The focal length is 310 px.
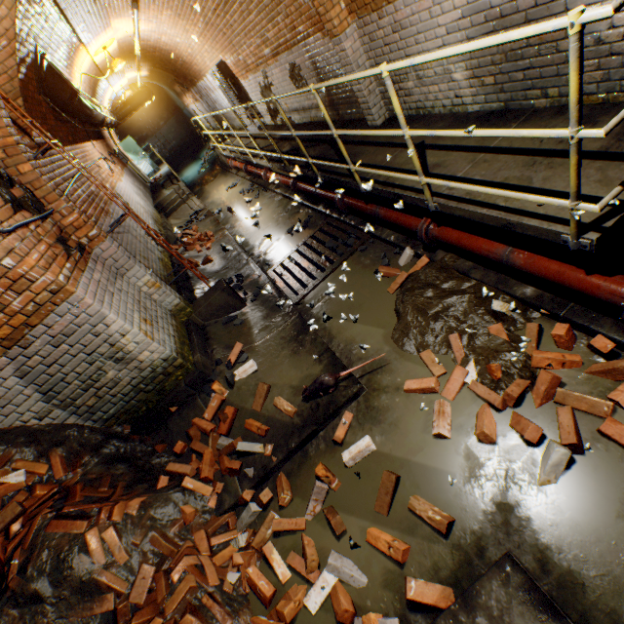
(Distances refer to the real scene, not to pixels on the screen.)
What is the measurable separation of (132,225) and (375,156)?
17.7 ft

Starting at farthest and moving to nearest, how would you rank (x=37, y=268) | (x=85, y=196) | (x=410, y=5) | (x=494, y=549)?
1. (x=85, y=196)
2. (x=410, y=5)
3. (x=37, y=268)
4. (x=494, y=549)

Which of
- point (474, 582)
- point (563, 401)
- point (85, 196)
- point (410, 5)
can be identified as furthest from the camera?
point (85, 196)

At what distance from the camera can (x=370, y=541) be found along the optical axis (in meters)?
2.45

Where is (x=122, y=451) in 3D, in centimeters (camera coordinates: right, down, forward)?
(-222, 164, 366)

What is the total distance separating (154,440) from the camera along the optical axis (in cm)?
397

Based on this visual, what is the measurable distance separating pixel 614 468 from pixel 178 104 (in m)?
26.2

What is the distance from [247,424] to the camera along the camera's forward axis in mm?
3621

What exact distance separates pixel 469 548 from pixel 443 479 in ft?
1.47

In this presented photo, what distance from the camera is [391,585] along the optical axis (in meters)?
2.26

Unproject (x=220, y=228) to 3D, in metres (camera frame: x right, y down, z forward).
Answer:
(-2.56, -2.34, 8.77)

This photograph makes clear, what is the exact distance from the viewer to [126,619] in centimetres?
250

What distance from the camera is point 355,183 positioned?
4.20 metres

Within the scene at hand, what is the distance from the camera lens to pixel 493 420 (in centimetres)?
253

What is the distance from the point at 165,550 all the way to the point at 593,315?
422cm

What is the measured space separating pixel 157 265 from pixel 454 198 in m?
5.42

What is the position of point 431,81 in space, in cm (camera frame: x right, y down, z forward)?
(147, -283, 383)

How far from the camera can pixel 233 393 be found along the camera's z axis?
12.8 feet

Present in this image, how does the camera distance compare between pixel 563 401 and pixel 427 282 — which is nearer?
pixel 563 401

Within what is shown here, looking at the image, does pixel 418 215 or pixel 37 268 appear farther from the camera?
pixel 418 215

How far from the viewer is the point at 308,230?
245 inches

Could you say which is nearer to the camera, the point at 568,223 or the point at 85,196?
the point at 568,223

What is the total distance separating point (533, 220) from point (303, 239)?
4176 mm
